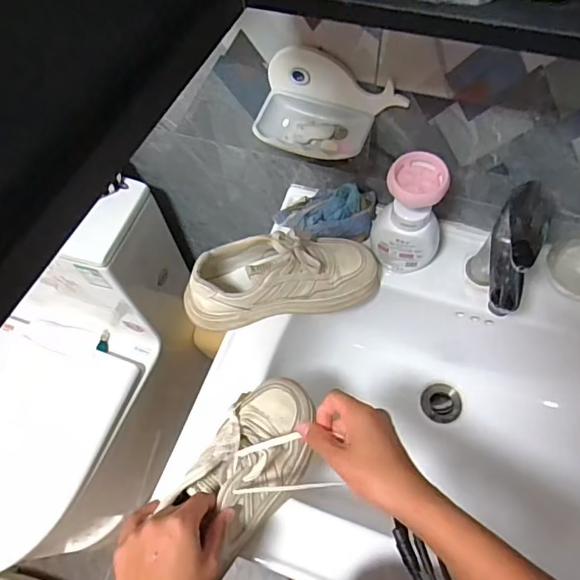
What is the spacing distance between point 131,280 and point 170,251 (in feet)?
0.302

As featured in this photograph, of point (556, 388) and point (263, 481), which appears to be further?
point (556, 388)

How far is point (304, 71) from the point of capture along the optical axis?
0.535 meters

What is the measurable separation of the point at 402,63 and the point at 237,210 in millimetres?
390

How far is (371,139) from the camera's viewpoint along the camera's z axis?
0.597 m

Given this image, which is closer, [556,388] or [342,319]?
[556,388]

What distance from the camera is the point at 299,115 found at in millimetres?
576

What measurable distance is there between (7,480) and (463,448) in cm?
77.8

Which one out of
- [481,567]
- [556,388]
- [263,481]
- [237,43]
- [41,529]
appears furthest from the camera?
[41,529]

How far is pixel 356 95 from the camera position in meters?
0.540

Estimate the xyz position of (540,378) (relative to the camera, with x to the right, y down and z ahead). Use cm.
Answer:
(32.4, 11.5, 63.2)

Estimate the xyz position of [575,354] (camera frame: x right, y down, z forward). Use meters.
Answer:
(0.355, 0.080, 0.608)

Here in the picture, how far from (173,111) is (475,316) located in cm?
48.8

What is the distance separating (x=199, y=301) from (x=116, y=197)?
11.39 inches

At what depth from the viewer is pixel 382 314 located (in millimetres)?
737

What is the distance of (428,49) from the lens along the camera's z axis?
1.583ft

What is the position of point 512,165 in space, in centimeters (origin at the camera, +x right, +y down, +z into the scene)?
(25.4, -14.2, 56.0)

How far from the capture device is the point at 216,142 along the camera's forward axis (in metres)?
0.706

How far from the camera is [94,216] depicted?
0.741 metres

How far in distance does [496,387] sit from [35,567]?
1086 mm

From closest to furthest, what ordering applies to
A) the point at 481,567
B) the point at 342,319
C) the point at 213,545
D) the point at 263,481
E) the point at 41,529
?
the point at 481,567 < the point at 213,545 < the point at 263,481 < the point at 342,319 < the point at 41,529

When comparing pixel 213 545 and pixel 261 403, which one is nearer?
pixel 213 545

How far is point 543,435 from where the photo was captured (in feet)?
2.019
